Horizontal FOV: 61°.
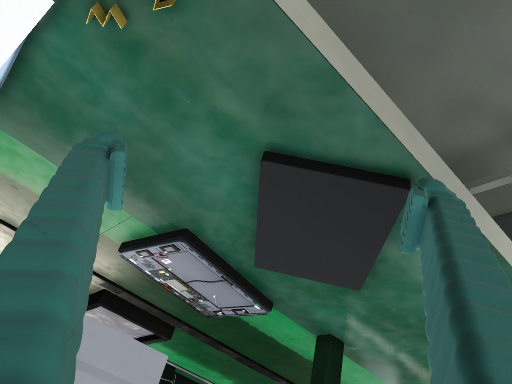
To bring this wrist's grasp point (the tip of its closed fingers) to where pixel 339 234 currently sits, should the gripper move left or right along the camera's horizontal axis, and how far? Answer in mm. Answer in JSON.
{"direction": "right", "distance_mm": 121}

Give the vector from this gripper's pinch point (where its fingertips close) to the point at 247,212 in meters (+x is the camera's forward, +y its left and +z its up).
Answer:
(0.412, 0.021, -0.037)

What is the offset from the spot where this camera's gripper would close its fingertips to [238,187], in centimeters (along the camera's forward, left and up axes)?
(36.5, 3.4, 0.4)

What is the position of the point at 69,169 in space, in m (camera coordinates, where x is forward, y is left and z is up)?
(0.208, 0.090, 0.011)

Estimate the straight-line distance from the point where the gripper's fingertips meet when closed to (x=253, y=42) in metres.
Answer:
0.226

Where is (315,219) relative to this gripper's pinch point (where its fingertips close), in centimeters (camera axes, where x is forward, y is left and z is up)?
(34.8, -8.2, -4.5)

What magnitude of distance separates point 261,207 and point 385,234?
18.8cm

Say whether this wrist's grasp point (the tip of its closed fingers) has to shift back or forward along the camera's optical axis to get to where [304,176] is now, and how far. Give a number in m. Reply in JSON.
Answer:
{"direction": "forward", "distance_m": 0.279}

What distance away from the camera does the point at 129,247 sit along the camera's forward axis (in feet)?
2.877

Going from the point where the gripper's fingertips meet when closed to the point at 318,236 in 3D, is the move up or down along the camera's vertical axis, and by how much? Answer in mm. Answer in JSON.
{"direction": "down", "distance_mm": 74}

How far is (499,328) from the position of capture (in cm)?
11.5

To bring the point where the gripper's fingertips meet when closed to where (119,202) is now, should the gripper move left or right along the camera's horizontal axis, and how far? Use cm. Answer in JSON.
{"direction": "left", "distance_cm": 9.1}

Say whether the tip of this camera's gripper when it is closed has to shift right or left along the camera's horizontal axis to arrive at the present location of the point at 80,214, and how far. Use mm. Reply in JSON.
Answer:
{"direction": "left", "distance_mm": 69}

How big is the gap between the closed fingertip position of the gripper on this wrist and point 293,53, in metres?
0.219

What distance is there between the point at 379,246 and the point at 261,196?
0.653 feet

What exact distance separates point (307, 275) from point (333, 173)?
0.930 feet

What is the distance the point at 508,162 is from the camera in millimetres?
1468

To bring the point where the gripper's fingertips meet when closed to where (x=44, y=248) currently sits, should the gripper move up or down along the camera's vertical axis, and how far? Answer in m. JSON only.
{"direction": "down", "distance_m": 0.019}

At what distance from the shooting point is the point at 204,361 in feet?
4.777

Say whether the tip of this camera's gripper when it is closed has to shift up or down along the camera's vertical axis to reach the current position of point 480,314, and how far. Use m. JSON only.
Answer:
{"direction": "down", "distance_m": 0.037}
